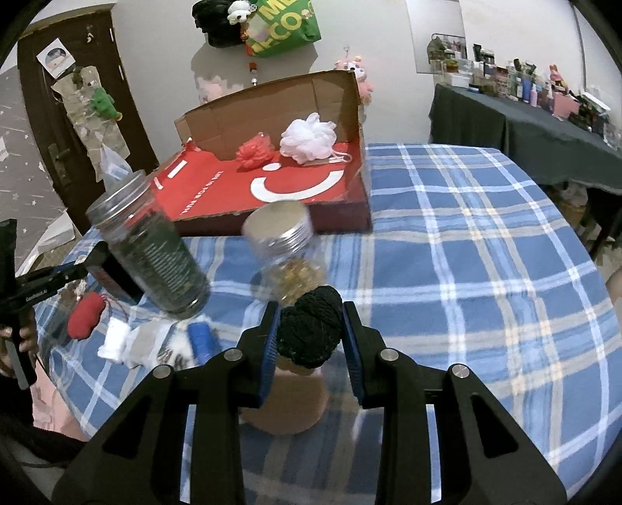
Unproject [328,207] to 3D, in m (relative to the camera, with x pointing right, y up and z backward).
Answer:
(0.017, 0.035, -0.206)

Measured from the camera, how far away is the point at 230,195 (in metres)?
0.341

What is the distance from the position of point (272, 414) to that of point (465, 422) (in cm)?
11.3

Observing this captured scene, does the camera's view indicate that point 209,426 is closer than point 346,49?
Yes

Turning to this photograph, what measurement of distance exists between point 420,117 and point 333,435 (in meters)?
1.345

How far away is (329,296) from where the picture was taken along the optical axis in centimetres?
11.6

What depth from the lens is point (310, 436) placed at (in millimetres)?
110

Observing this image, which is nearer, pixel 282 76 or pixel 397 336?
pixel 397 336

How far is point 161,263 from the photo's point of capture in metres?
0.158

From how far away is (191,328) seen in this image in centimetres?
14.2

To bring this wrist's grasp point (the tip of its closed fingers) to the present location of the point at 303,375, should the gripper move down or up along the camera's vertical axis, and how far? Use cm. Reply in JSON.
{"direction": "down", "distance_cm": 4.2}

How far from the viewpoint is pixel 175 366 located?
0.482 ft

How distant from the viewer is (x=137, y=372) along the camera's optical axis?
0.155 metres

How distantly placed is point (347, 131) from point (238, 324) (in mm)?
369

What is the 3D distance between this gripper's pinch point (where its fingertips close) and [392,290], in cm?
7.7

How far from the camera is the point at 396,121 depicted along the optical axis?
3.532ft

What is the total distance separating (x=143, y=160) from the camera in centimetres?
131.7

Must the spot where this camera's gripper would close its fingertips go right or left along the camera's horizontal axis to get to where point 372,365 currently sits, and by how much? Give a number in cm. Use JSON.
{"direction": "right", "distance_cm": 2.0}

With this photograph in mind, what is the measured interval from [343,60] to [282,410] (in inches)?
50.56

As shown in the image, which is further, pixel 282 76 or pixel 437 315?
pixel 282 76

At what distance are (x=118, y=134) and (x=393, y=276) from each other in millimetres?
1717

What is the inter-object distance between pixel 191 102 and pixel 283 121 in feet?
3.919

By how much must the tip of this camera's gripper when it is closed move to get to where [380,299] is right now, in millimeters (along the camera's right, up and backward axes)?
(52, -2, -41)

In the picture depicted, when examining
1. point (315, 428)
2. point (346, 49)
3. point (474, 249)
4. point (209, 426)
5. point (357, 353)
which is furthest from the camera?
point (346, 49)

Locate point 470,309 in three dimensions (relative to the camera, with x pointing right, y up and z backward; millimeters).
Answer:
(117, -45, -142)

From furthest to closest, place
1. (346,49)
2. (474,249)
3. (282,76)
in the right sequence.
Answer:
(282,76) > (346,49) > (474,249)

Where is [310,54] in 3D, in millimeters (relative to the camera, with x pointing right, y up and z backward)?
(9, 956, -903)
